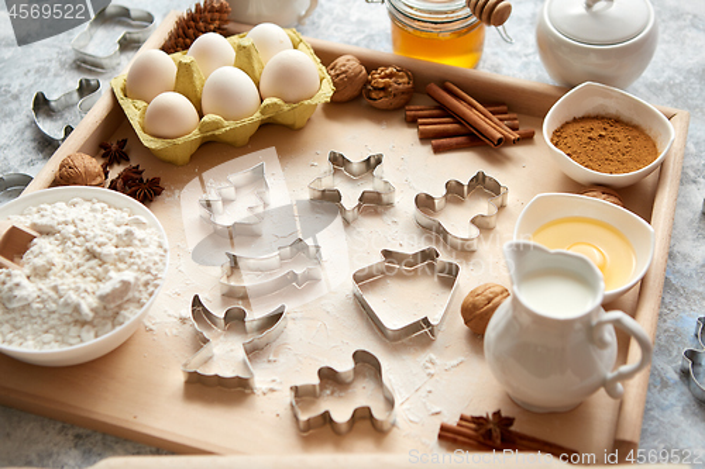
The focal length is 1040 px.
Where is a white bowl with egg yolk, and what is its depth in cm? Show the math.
Position in the image: (601, 223)
Edge pixels: (528, 204), (652, 258)
Size in pixels = sqrt((652 - 528)^2 + (258 - 204)^2) = 135 px
Physical size: about 9.1 cm
Depth = focal length * physical size / size in pixels = 1040 * 9.1 / 135 = 70.1 cm
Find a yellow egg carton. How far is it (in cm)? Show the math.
Position in the image: (215, 121)
Edge pixels: (133, 124), (330, 79)
Size in pixels = sqrt((330 - 133)^2 + (124 - 79)^2) = 202 px
Physical size: about 15.2 cm
Depth = focal length * physical size / size in pixels = 1040 * 15.2 / 202 = 78.3 cm
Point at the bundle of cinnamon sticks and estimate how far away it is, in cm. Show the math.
Position in the image: (464, 121)
Edge pixels: (406, 110), (533, 134)
Size in pixels = sqrt((533 - 406)^2 + (134 - 110)^2) = 129 px
Physical size: about 10.0 cm
Depth = focal length * physical size / size in pixels = 1040 * 10.0 / 129 = 80.6 cm
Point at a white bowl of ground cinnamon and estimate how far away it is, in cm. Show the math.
Position in the image: (607, 135)
Edge pixels: (543, 124), (670, 147)
Size in pixels = sqrt((670 - 543)^2 + (147 - 124)^2) = 129 px
Physical size: about 9.4 cm
Depth = focal length * physical size / size in pixels = 1040 * 9.4 / 129 = 75.8 cm
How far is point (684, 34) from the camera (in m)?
0.914
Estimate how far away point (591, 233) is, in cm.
69.7
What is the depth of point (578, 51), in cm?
77.8
